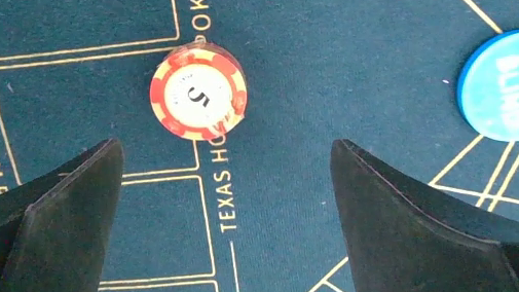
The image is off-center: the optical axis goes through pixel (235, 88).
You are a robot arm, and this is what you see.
Input: vector from the fingertips to the red-edged chip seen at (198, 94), camera axes (x forward, y left, z up), in centimeters?
Output: (3.3, 1.3, 1.6)
